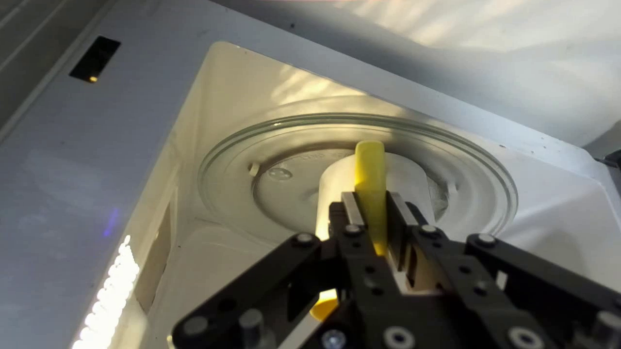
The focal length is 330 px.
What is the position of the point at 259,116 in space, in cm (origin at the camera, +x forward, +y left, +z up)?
(21.8, 3.0, 3.8)

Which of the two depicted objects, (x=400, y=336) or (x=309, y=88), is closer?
(x=400, y=336)

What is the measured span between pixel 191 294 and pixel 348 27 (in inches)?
12.30

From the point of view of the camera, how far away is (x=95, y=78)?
14.0cm

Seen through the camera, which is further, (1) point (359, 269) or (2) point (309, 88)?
(2) point (309, 88)

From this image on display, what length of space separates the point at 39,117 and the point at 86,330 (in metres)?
0.079

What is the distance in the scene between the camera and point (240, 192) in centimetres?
30.4

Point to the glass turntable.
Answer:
[228,182]

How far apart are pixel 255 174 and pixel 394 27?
0.151m

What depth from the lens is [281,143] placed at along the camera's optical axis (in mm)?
238

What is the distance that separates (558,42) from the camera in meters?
0.197

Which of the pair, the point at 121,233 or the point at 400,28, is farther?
the point at 400,28

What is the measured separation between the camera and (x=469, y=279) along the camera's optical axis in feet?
0.303

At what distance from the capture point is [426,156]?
225 millimetres

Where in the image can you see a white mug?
(335, 186)

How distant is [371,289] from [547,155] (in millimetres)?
207

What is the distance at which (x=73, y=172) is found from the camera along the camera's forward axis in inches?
4.70

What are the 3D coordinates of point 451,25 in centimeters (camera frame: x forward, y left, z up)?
(19.7, -8.6, 8.8)

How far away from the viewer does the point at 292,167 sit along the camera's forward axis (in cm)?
26.1
